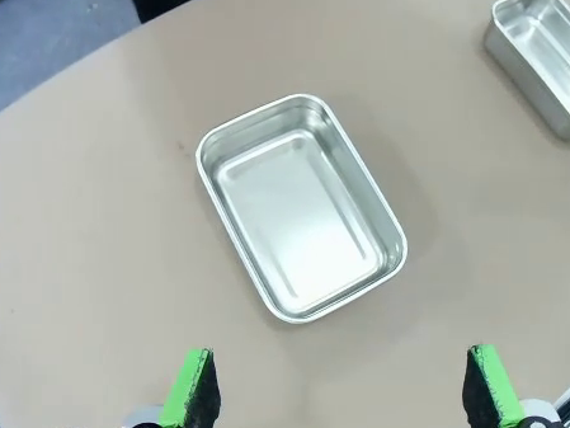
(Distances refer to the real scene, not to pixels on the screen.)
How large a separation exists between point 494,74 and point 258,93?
0.883 feet

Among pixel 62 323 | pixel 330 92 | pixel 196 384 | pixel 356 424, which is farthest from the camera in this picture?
pixel 330 92

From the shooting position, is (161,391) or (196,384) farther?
(161,391)

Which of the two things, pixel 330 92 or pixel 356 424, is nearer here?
pixel 356 424

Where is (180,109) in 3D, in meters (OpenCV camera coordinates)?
(-0.108, -0.107, 0.459)

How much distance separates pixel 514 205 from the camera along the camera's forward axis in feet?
1.41

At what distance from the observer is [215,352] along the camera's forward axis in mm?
393

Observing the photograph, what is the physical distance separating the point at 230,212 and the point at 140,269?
0.328ft

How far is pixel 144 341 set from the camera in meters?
0.40

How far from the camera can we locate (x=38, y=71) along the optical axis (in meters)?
1.50

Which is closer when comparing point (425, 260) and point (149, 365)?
point (149, 365)

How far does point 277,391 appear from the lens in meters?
0.38

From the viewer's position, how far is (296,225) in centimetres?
42.4

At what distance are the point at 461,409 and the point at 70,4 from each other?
6.205 feet

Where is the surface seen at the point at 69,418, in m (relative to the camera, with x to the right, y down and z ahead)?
(-0.208, 0.189, 0.373)

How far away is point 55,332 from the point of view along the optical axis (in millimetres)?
396

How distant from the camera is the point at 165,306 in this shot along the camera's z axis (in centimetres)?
40.4

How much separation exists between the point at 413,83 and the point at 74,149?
0.37 meters

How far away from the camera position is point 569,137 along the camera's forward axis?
448 millimetres

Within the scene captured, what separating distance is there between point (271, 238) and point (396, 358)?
159 millimetres

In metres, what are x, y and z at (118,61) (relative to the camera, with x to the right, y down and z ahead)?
(-0.188, -0.170, 0.477)

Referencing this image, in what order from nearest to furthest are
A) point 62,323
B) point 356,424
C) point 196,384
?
point 196,384 → point 356,424 → point 62,323

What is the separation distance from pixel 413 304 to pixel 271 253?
13.8cm
